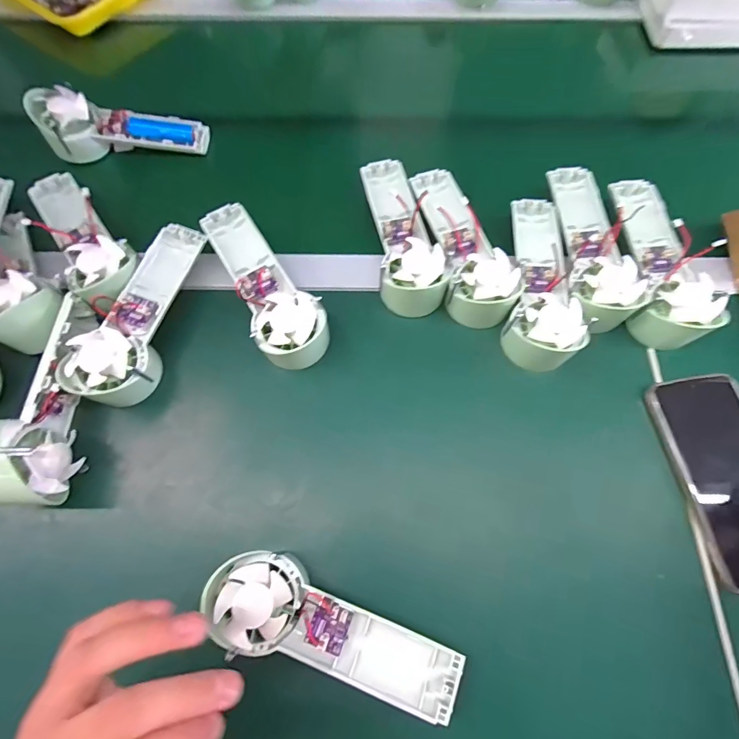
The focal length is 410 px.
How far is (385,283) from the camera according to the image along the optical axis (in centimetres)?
36.9

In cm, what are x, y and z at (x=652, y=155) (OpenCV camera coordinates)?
(99.1, -74.8, 143.3)

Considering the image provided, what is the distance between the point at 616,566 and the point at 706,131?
5.587ft

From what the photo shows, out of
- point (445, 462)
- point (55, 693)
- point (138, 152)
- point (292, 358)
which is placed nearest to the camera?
point (55, 693)

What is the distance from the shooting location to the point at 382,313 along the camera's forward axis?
0.40 metres

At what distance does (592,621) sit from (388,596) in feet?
0.60

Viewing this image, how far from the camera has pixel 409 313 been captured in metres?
0.40

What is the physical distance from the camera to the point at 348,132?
1293 mm

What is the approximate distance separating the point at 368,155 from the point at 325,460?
1319 mm

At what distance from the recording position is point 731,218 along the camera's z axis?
0.39 meters

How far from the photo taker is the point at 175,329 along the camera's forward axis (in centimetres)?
37.0

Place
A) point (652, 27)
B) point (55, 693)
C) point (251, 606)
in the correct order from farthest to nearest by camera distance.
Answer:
point (652, 27) > point (251, 606) > point (55, 693)

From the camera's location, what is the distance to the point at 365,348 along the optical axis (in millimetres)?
401

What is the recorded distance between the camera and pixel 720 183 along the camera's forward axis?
1.55 metres

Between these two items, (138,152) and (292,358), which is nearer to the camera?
(292,358)

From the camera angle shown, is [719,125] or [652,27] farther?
[719,125]

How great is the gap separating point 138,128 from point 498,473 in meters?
0.54

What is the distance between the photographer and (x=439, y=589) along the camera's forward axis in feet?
1.31

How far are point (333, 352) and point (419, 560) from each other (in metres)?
0.22

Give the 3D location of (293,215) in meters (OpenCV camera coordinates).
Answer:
(-0.228, -0.464, 1.234)

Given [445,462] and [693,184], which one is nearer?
[445,462]

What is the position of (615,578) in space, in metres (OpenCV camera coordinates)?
(0.220, 0.187, 0.367)

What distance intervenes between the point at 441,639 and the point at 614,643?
14.7cm
